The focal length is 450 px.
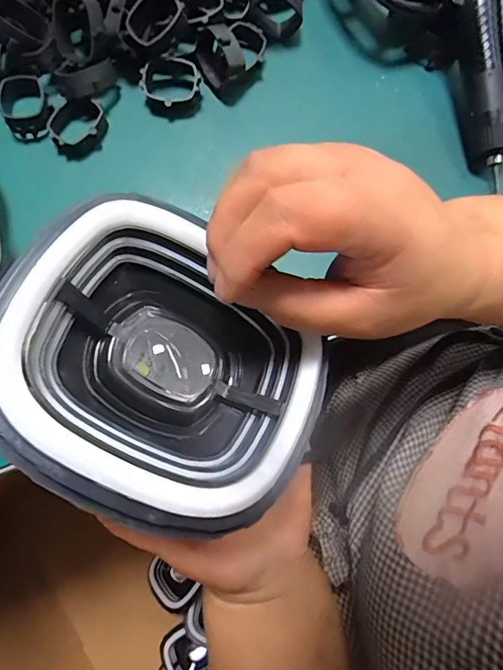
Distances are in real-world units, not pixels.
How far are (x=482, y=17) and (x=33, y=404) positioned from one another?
433mm

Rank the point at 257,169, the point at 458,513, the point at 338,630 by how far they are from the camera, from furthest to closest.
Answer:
1. the point at 338,630
2. the point at 458,513
3. the point at 257,169

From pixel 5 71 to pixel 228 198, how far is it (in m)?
0.334

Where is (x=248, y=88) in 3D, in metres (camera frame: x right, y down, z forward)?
(-0.003, -0.223, 0.404)

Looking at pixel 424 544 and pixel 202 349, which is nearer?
pixel 202 349

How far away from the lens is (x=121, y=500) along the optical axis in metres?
0.163

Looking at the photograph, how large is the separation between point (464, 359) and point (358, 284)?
0.693 ft

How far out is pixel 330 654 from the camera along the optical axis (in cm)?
25.1

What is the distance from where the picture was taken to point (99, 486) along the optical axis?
161 millimetres

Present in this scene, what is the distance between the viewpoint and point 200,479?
0.183 m

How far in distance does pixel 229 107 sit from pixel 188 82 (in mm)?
44

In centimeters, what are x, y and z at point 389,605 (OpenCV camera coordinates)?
(7.5, 14.8, 24.6)

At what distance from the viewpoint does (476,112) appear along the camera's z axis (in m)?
0.370

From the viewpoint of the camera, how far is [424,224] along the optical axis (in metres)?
0.164

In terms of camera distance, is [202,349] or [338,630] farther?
[338,630]

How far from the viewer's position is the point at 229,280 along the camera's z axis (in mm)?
164

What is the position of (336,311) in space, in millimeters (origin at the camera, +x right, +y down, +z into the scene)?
(34, -9, 180)

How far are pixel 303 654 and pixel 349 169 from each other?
245 mm

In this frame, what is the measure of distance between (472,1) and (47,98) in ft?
1.201

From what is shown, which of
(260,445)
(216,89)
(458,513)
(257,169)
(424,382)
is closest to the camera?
(257,169)

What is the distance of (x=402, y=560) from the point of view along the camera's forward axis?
245 mm

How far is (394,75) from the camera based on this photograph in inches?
16.07

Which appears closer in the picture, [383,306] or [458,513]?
[383,306]
